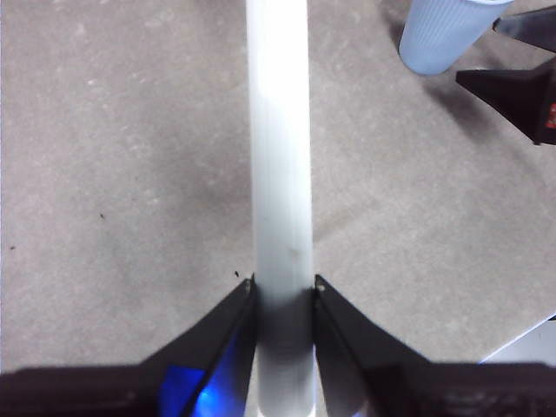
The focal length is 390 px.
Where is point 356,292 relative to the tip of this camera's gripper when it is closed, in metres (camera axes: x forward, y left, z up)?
(0.200, -0.061, -0.043)

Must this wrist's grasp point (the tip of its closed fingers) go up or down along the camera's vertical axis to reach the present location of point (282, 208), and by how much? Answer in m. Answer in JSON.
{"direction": "up", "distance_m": 0.027}

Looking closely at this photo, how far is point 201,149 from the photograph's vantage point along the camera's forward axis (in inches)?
14.40

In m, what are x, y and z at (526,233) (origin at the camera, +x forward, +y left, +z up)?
(0.362, -0.221, -0.022)

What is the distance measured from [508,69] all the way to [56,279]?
1.580 ft

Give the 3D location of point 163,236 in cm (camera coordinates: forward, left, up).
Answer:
(33.6, 10.3, -2.4)

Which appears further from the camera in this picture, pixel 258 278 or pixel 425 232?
pixel 425 232

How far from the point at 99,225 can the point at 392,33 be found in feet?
1.16

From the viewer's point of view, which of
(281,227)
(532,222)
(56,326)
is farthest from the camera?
(532,222)

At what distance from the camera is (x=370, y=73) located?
1.340 feet

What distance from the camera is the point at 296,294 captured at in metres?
0.12

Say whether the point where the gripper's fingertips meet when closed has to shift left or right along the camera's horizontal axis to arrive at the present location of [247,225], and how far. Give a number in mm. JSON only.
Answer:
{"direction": "left", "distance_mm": 33}

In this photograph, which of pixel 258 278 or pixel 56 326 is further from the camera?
pixel 56 326

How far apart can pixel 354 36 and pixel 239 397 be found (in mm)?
405

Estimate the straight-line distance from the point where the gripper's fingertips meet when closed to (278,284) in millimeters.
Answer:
19

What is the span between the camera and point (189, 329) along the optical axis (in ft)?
0.31

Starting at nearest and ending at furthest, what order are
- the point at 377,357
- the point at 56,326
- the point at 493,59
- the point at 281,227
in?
1. the point at 377,357
2. the point at 281,227
3. the point at 56,326
4. the point at 493,59

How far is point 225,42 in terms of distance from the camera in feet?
1.34

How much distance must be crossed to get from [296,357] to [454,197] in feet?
0.99

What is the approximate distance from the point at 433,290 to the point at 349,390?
27.7 centimetres

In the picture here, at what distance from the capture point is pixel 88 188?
0.34m

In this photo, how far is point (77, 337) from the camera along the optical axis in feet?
1.00

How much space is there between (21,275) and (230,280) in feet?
0.55

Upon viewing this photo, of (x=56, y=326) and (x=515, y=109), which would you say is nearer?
(x=56, y=326)

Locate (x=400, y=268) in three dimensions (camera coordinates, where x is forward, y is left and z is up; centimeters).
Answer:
(34.2, -10.1, -5.2)

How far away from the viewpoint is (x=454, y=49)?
0.37 meters

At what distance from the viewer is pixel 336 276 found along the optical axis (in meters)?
0.34
